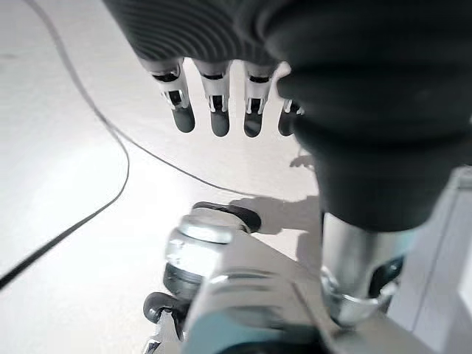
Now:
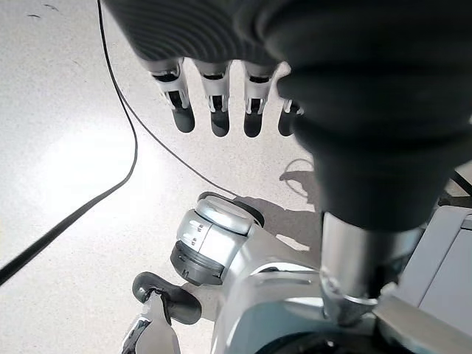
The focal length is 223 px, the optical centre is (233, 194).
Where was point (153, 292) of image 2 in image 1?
[164, 311]
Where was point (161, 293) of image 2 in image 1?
[171, 310]
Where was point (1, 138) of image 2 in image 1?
out of view
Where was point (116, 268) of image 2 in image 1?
[125, 294]
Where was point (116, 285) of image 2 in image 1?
[129, 311]
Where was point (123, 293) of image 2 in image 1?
[137, 317]
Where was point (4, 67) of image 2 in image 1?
out of view
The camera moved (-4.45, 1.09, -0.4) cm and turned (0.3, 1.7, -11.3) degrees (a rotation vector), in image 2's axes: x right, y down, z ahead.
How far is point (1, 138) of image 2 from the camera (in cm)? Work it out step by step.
Same point in image 1: out of view, so can't triangulate
Depth ≈ 56.8 cm
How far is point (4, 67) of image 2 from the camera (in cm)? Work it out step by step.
Same point in image 1: out of view, so can't triangulate
Depth ≈ 56.4 cm
